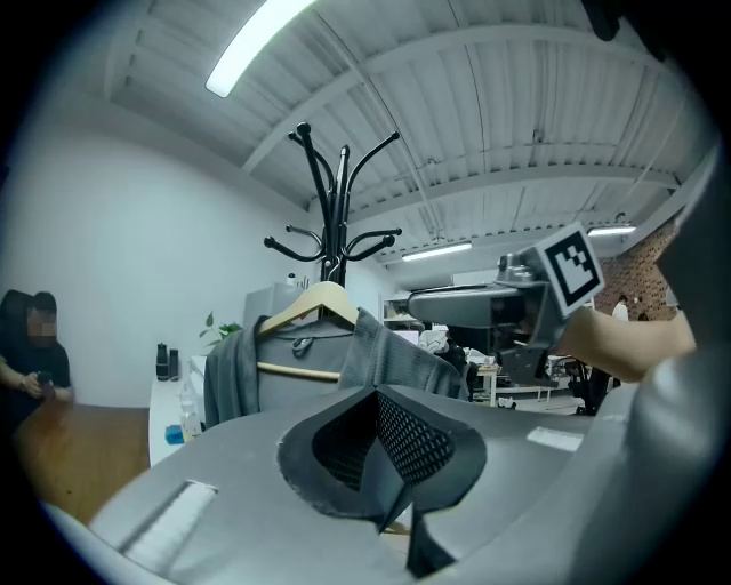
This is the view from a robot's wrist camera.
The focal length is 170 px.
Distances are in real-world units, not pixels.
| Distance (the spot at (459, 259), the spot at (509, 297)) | 142.5 inches |
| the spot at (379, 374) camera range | 8.4 inches |
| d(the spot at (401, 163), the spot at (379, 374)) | 77.7 inches |
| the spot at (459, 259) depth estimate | 126.7 inches |
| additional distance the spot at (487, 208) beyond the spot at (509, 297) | 72.9 inches |
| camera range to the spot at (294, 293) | 46.7 inches |
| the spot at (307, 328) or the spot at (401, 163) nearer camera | the spot at (307, 328) |
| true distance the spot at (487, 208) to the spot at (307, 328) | 108.7 inches |
